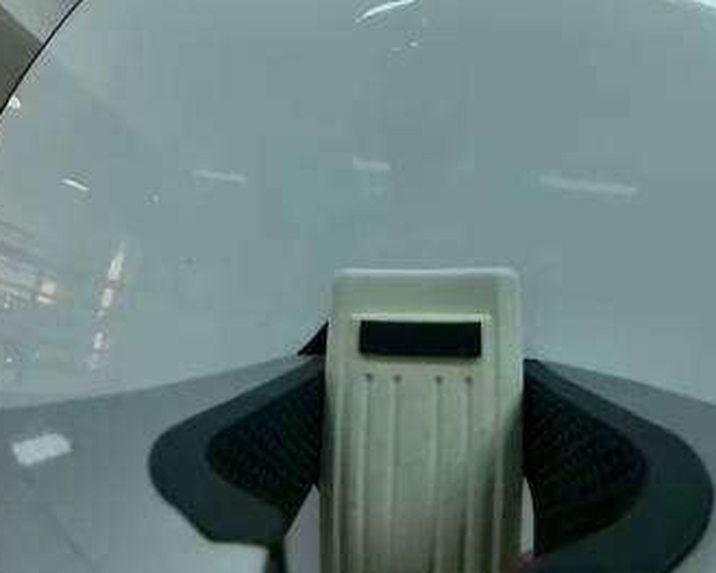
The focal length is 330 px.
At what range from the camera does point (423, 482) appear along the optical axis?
0.271ft

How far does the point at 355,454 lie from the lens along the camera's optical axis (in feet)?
0.292

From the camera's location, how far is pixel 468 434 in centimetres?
8.0

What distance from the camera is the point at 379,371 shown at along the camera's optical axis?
0.089 metres

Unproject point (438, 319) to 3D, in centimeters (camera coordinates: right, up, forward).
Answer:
(2.1, -0.9, 8.6)

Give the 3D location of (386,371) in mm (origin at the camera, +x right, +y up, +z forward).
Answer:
(7, -22, 89)

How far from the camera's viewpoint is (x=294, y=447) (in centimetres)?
8.4

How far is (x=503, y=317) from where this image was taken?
0.081 metres

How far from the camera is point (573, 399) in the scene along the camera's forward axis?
0.064 metres

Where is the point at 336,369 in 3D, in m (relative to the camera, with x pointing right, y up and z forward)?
(-0.006, -0.023, 0.093)

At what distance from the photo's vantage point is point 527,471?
78 mm

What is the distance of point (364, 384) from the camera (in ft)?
0.295
